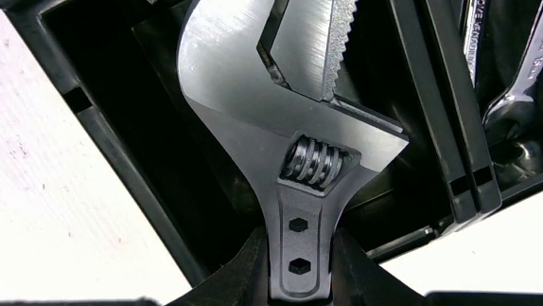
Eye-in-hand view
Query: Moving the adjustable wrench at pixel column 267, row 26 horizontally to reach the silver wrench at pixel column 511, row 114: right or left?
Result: right
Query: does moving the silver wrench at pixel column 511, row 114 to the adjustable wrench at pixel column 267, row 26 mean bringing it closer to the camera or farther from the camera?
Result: closer
